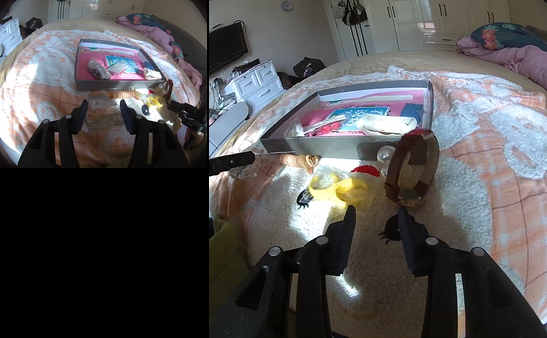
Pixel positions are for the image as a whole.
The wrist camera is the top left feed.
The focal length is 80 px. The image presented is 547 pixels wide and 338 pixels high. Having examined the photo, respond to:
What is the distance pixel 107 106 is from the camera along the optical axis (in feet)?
0.41

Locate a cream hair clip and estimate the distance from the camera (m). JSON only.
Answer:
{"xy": [152, 75], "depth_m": 0.222}

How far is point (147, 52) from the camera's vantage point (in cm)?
41.3

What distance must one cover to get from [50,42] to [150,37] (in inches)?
50.62

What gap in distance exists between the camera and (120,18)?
112.7 centimetres

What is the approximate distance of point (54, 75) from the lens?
0.622ft

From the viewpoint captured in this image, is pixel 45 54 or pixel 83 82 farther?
pixel 45 54

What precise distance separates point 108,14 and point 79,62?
8.785ft

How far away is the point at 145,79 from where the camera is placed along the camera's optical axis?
0.25 m

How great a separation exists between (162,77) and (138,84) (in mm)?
147

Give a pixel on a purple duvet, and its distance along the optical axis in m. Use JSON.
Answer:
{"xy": [155, 32], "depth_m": 0.818}

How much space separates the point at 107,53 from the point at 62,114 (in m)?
0.27

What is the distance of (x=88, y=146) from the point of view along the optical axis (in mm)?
100

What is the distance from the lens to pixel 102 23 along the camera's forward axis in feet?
2.83

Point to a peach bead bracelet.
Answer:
[123,95]

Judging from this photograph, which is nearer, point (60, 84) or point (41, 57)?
point (60, 84)

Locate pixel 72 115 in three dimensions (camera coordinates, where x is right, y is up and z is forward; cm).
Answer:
(-3.3, -3.6, 7.5)

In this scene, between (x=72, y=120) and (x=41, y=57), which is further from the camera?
(x=41, y=57)

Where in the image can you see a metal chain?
(103, 120)

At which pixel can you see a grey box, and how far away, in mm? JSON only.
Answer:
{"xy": [116, 85], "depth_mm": 181}

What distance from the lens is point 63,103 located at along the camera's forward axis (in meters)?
0.15

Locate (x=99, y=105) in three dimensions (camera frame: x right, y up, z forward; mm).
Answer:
(-5, -38, 124)

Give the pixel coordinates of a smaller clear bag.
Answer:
[101, 103]
